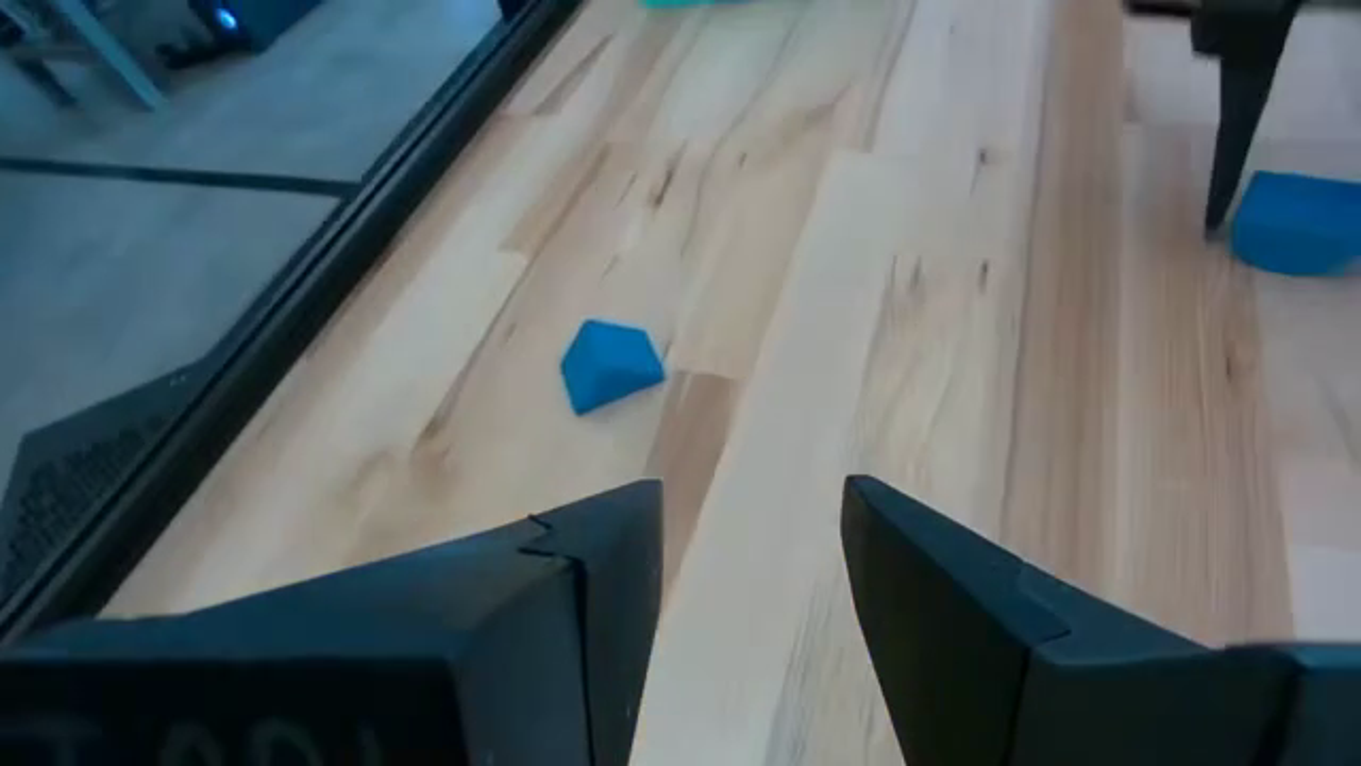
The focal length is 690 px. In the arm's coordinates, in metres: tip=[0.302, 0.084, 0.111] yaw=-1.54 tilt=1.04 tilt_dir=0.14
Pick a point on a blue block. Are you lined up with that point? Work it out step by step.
Blue block: at (611, 362)
Going straight down, the gripper lands at: (802, 714)
Gap right in the image ≈ -0.063 m
Gap up in the image ≈ 0.134 m
Image right, in the arm's axes = (cos(yaw), sin(yaw)) = (cos(-1.54), sin(-1.54)) = (0.031, -1.000)
Image up, in the arm's axes = (-sin(yaw), cos(yaw)) = (1.000, 0.031)
Move = gap right × image right + gap up × image up = -0.063 × (0.031, -1.000) + 0.134 × (1.000, 0.031) = (0.132, 0.067) m
Goal = tip + move = (0.302, 0.084) + (0.132, 0.067) = (0.434, 0.151) m
Length of the move = √(0.132² + 0.067²) = 0.148 m
Lined up (within 0.02 m)? 0.148 ≥ 0.02, so no
